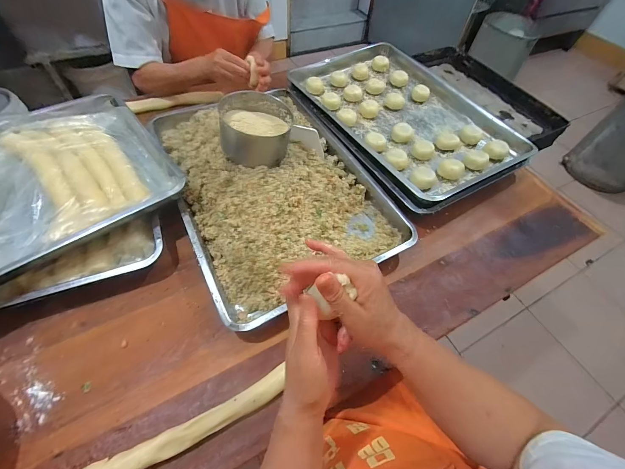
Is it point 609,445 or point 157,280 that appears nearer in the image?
point 157,280

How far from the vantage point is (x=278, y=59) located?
2.285m

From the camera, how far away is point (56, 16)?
47.02 inches

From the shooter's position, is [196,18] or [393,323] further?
[196,18]

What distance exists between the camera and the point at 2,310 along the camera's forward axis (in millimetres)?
457

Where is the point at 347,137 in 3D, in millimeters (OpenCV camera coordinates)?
(84, -238, 691)

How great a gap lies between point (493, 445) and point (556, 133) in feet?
3.922

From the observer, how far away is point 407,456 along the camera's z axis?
348 mm

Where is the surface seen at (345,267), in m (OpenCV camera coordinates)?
(0.032, 0.031, 0.269)

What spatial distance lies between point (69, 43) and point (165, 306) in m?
1.521

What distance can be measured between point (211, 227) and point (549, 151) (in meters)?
2.472

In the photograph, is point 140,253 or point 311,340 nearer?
point 311,340

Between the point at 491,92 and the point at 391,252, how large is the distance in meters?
1.040

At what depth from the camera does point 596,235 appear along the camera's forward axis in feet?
2.110

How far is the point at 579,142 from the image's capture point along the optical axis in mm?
1875

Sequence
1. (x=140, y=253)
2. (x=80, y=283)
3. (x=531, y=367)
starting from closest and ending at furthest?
(x=80, y=283)
(x=140, y=253)
(x=531, y=367)

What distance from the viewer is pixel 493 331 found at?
137.6 cm

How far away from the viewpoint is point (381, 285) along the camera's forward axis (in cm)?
27.0

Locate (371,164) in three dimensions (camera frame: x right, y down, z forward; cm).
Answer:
(13.4, -15.9, 64.4)

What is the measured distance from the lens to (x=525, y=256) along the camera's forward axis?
612 millimetres

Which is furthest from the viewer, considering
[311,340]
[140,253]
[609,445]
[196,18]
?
[609,445]

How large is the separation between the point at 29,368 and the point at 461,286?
0.743 metres

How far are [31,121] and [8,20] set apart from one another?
98.5 cm
